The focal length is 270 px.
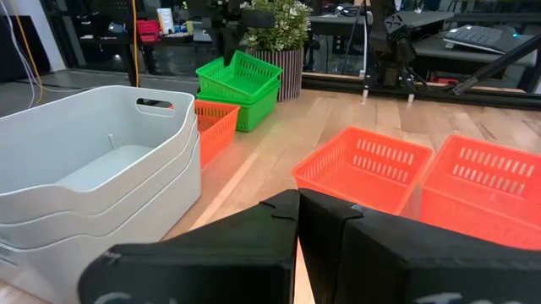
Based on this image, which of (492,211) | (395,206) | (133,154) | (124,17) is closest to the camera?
(492,211)

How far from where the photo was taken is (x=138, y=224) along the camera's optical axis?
0.24 meters

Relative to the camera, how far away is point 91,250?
8.00 inches

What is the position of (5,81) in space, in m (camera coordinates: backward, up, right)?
(-2.667, 0.723, -2.629)

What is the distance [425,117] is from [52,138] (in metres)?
0.65

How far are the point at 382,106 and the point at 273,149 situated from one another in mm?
336

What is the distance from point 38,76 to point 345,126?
3508 mm

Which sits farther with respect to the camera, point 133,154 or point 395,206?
point 133,154

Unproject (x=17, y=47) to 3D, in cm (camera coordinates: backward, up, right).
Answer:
(-260.7, 103.2, -245.6)

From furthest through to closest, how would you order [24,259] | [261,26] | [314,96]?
1. [314,96]
2. [261,26]
3. [24,259]

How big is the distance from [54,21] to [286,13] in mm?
3374

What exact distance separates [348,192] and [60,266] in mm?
303

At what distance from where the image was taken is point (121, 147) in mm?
385

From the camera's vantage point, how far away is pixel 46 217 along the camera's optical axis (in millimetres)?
176

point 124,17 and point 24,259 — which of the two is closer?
point 24,259

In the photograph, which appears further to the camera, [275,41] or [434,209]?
[275,41]

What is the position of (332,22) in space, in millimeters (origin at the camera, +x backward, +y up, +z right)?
(-1165, 568, 255)

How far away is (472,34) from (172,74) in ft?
9.14

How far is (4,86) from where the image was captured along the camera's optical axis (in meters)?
2.66

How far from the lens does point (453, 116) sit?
599 millimetres

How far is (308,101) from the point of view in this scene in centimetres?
68.1

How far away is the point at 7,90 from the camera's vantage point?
255.7 centimetres

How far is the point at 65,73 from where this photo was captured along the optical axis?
3.01m
